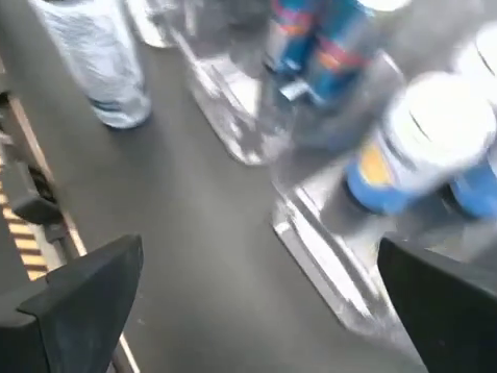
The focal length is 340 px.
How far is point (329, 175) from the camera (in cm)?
35.4
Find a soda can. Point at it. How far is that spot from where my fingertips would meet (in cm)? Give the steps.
Where the fingertips would meet: at (262, 244), depth ≈ 10.9 cm
Soda can: at (358, 22), depth ≈ 26.5 cm
Ahead = object depth − fingertip depth = 26.5 − 10.9 = 15.6 cm
Right of the fingertips ≈ 9.2 cm
Down from the fingertips ≈ -14.8 cm
Straight-line distance = √(ahead² + right² + down²) = √(15.6² + 9.2² + (-14.8)²) = 23.4 cm
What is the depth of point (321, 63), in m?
0.322
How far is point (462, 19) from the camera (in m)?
0.442
